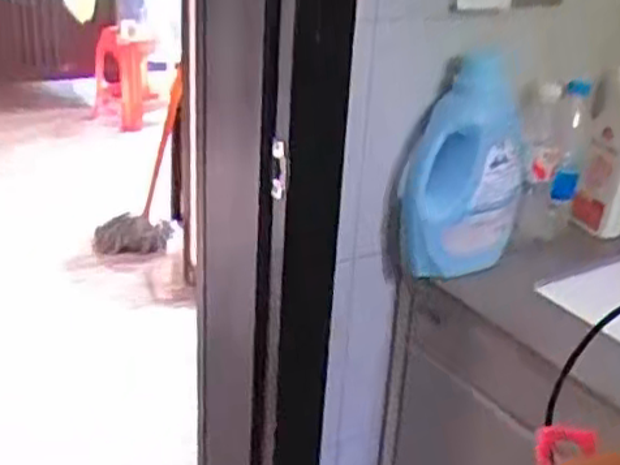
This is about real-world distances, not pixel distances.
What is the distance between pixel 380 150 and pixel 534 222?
0.823 ft

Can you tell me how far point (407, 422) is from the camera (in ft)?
3.996

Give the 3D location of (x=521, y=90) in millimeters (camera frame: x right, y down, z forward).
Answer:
(279, -188, 1039)

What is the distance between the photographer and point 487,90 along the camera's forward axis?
3.272 ft

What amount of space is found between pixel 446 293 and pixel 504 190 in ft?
0.515

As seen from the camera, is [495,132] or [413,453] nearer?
[495,132]

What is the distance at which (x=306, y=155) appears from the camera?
1034 millimetres

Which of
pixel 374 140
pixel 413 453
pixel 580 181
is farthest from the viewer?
pixel 413 453

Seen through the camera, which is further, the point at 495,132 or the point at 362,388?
the point at 362,388

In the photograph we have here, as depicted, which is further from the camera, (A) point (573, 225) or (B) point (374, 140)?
(A) point (573, 225)

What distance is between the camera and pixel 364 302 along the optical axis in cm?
112.0

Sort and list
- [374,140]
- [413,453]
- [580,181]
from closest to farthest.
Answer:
[374,140] → [580,181] → [413,453]

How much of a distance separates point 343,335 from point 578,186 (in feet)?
1.328

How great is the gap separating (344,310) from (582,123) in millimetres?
432

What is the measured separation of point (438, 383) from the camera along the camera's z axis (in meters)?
1.185

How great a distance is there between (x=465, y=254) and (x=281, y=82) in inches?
13.27

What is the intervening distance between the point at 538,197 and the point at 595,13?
0.909 feet

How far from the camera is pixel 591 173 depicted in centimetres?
114.3

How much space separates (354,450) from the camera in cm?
124.4

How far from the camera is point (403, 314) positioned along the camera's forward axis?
1.056 meters

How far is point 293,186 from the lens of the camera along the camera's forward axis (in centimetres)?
99.4

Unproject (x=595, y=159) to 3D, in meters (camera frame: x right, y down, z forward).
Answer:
(0.419, -0.107, 1.146)

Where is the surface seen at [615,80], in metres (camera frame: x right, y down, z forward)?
(0.451, -0.225, 1.153)
